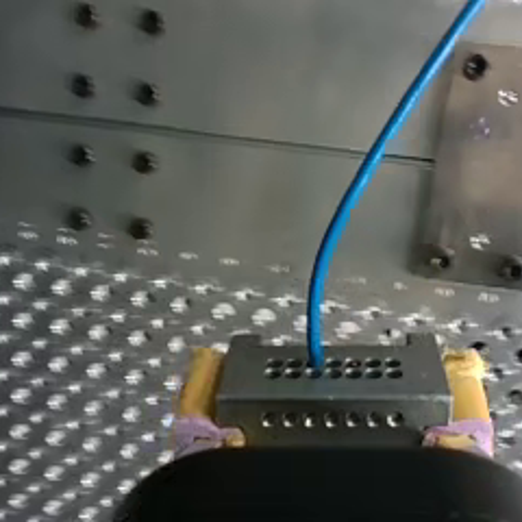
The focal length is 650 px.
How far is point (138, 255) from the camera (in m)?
0.31
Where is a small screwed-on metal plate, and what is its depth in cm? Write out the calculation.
Position in the image: (505, 120)
Endpoints: (473, 283), (518, 48)
Span in pixels = √((518 − 473)² + (283 − 48)²) = 239 px
Actual span ≈ 9.8 cm
Depth = focal length × actual span ÷ span in pixels = 650 × 9.8 ÷ 239 = 26.7 cm
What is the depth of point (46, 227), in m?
0.31
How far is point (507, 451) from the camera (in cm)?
30.3
